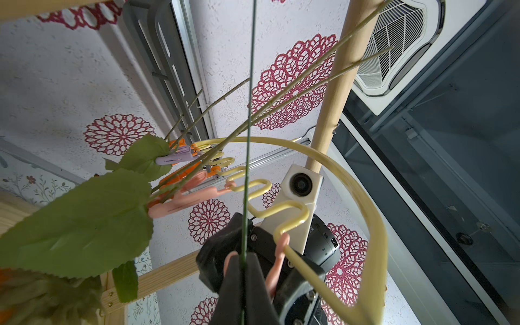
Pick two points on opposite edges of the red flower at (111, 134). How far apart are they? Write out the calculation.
Real size: about 15.9 cm
Opposite edges: (92, 147), (140, 117)
Apparent size = sqrt((140 - 92)^2 + (147 - 117)^2) = 57 px
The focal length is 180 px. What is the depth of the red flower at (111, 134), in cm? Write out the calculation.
Distance from the camera = focal length * real size / apparent size = 180 * 15.9 / 57 = 50.2 cm
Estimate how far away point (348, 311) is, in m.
0.094
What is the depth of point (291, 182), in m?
0.189
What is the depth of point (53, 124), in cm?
40.9
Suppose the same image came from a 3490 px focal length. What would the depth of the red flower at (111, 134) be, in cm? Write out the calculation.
Distance from the camera = focal length * real size / apparent size = 3490 * 15.9 / 57 = 973.5 cm
